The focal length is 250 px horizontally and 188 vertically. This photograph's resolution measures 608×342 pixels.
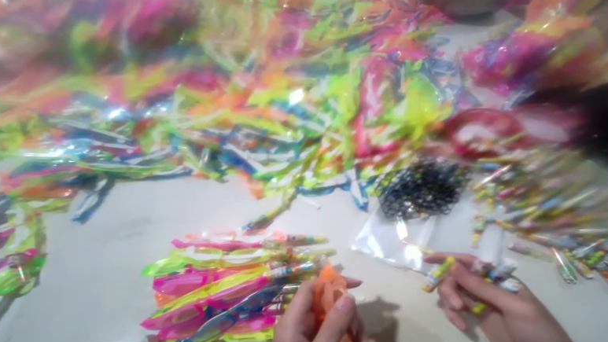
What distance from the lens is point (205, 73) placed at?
0.657 metres

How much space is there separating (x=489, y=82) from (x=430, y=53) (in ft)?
0.601

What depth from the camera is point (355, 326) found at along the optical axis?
7.47 inches

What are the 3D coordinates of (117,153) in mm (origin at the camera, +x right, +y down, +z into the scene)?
(-321, -37, 519)

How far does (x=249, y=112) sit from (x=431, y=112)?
0.334 m

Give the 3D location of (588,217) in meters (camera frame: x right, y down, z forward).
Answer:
(0.420, 0.089, 0.290)

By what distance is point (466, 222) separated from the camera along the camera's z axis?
33.7 cm

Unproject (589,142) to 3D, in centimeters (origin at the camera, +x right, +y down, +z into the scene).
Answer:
(49.9, -7.0, 36.0)

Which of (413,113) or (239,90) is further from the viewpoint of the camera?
(239,90)

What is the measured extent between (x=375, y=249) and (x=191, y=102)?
1.733 ft

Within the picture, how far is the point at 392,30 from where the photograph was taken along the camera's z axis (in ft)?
2.177

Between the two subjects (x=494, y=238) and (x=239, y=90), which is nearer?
(x=494, y=238)

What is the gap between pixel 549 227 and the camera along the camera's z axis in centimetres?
29.2

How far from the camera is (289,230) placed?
0.363 metres

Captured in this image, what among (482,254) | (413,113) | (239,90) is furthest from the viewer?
(239,90)

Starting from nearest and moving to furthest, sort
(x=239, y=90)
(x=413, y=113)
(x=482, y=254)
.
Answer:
(x=482, y=254) < (x=413, y=113) < (x=239, y=90)

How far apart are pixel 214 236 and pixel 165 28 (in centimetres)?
68.5

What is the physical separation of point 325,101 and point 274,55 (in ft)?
1.109

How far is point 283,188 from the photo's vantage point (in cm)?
42.0

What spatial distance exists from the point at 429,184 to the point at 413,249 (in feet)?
0.449

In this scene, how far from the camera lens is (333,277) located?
20.6 cm

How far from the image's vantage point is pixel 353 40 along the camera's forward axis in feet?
2.218
